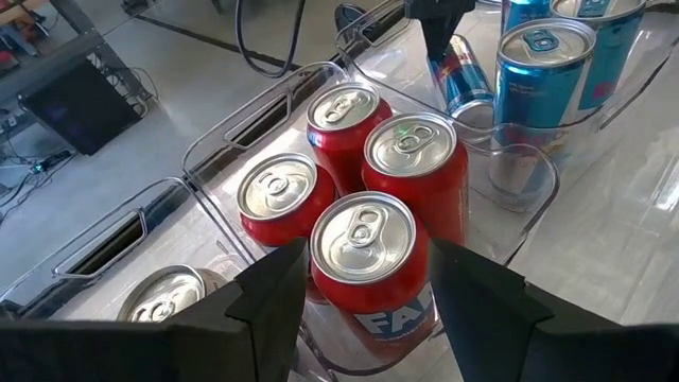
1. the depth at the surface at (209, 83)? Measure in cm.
~270.9 cm
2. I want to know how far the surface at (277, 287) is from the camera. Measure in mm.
~72 mm
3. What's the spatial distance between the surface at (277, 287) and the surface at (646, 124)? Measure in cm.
~38.9 cm
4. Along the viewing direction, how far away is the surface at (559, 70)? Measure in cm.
~19.7 cm
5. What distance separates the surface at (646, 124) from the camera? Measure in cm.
~31.3 cm
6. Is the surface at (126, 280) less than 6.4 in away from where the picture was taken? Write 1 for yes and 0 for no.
0
